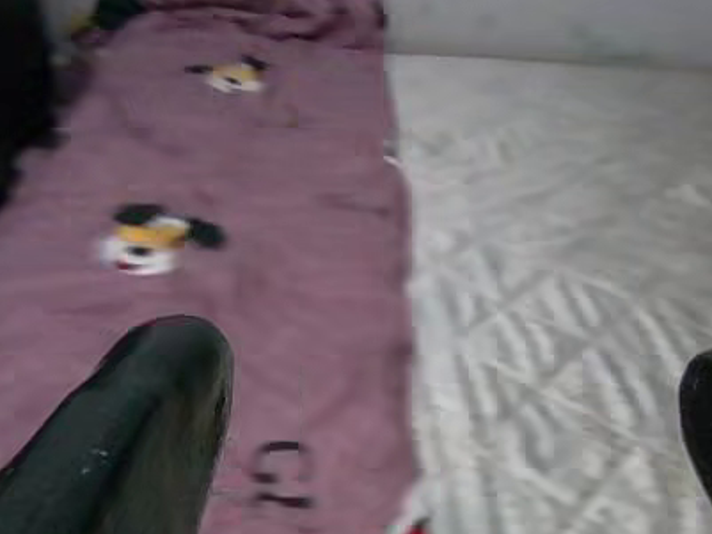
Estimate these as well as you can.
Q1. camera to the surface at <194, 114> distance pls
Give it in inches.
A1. About 40 inches

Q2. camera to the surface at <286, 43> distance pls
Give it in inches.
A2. About 50 inches

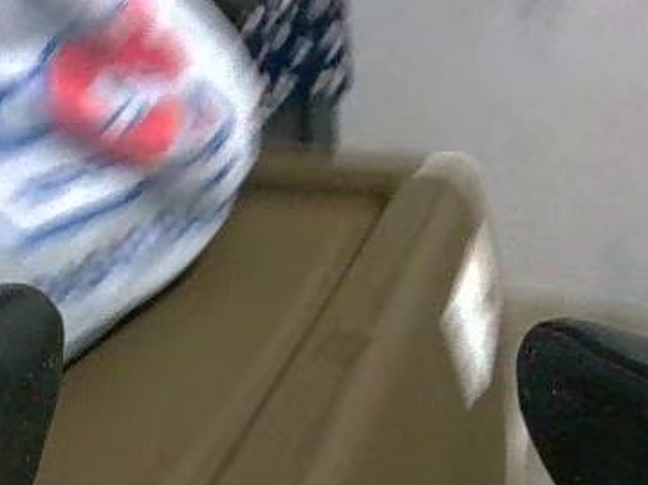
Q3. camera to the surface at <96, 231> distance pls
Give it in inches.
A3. About 11 inches

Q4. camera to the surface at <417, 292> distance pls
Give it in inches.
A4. About 12 inches

